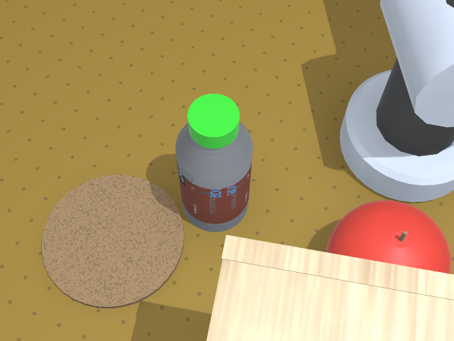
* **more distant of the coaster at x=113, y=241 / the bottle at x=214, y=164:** coaster
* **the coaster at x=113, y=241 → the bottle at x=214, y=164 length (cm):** 11.5
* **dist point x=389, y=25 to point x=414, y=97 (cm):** 5.7
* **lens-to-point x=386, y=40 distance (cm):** 53.5
